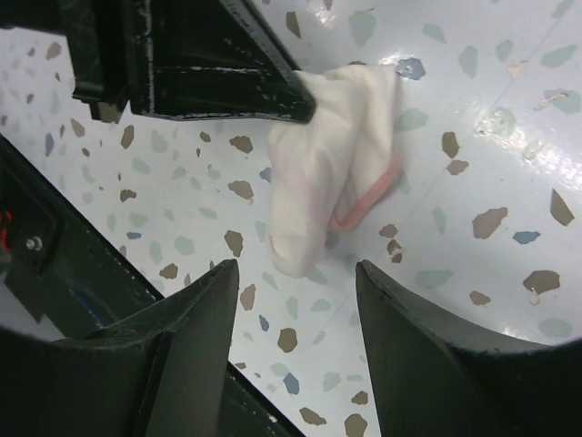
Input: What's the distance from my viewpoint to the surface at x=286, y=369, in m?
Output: 0.251 metres
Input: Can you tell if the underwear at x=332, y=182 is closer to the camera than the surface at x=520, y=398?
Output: no
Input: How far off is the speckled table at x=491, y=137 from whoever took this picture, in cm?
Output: 18.4 centimetres
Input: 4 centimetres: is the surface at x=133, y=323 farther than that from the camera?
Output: yes
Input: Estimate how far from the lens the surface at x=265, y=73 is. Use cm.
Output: 16.8 centimetres
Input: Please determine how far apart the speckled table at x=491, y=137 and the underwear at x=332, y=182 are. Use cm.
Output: 8.5 centimetres
